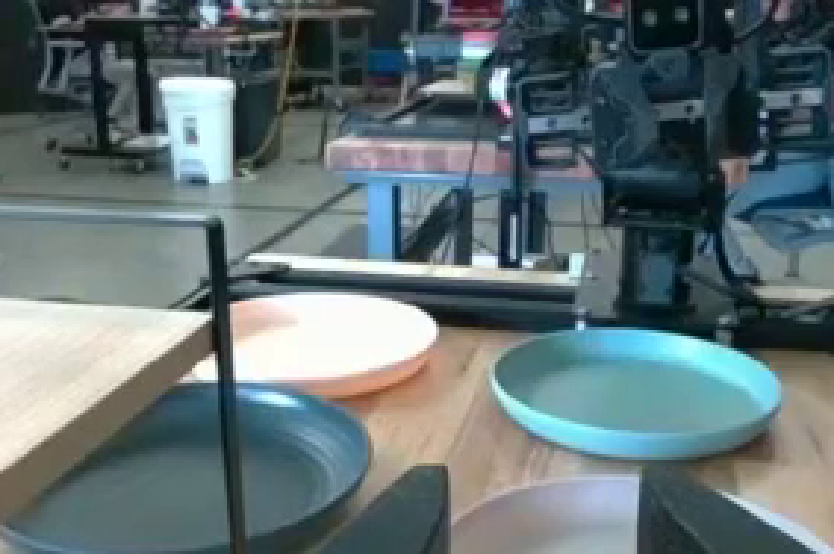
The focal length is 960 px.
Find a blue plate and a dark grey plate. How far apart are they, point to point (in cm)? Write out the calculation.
Blue plate: pixel (623, 393), depth ≈ 64.7 cm
Dark grey plate: pixel (131, 517), depth ≈ 49.0 cm
Gap in the image plane ≈ 28.4 cm
Depth gap = 64.7 - 49.0 = 15.7 cm
Straight-line distance = √(gap in the image plane² + depth gap²) = √(28.4² + 15.7²) = 32.5 cm
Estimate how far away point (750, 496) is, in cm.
51.8
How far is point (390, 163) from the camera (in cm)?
181.2
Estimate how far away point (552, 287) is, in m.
0.815
